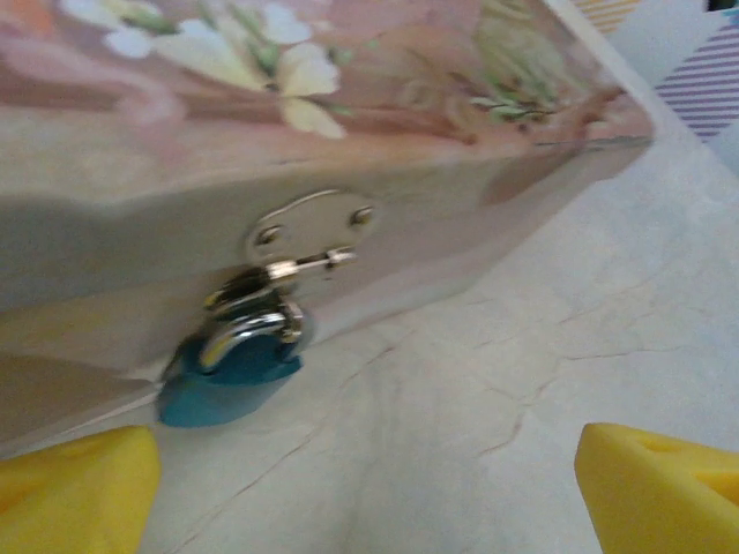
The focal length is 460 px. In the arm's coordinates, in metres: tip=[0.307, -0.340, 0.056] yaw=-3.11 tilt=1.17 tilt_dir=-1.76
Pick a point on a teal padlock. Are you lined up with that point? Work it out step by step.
Teal padlock: pixel (232, 374)
Going straight down, the gripper lands at: (304, 488)
Gap right in the image ≈ -0.029 m
Gap up in the image ≈ 0.012 m
Image right, in the arm's axes = (cos(yaw), sin(yaw)) = (cos(-3.11), sin(-3.11)) = (-1.000, -0.032)
Image up, in the arm's axes = (-sin(yaw), cos(yaw)) = (0.032, -1.000)
Move = gap right · image right + gap up · image up = -0.029 · (-1.000, -0.032) + 0.012 · (0.032, -1.000) = (0.029, -0.011) m
Target = tip + move = (0.307, -0.340) + (0.029, -0.011) = (0.336, -0.351) m
Distance to move = √(0.029² + (-0.011)²) = 0.031 m
Lined up (within 0.02 m)? 0.031 ≥ 0.02, so no
